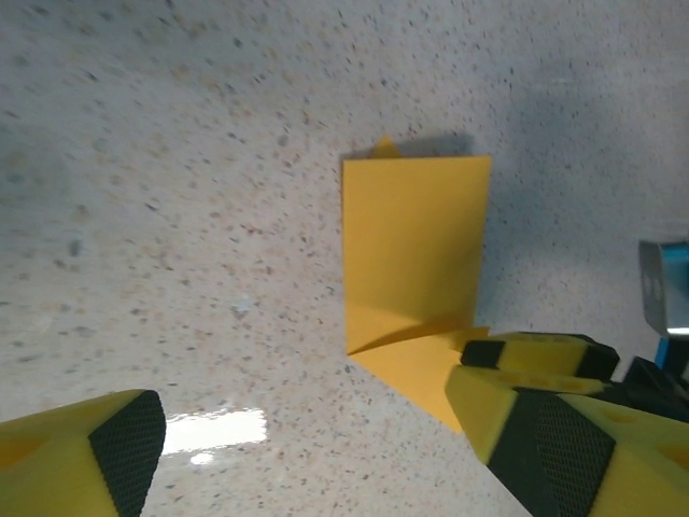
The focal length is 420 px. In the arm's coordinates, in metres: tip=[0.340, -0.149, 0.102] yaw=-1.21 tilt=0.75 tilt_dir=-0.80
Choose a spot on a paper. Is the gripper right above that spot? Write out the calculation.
Paper: pixel (412, 210)
Spot straight below the gripper: (198, 309)
Gap right in the picture: about 0.115 m
Gap up in the picture: about 0.033 m
Picture right, in the arm's axes = (cos(yaw), sin(yaw)) = (cos(-1.21), sin(-1.21)) = (0.353, -0.936)
Picture up, in the arm's axes = (-sin(yaw), cos(yaw)) = (0.936, 0.353)
Move = gap right * picture right + gap up * picture up = 0.115 * (0.353, -0.936) + 0.033 * (0.936, 0.353) = (0.071, -0.096) m
New position = tip + move = (0.340, -0.149) + (0.071, -0.096) = (0.411, -0.245) m
Distance to move = sqrt(0.071^2 + (-0.096)^2) = 0.119 m
Lined up (within 0.02 m)? 0.119 >= 0.02, so no
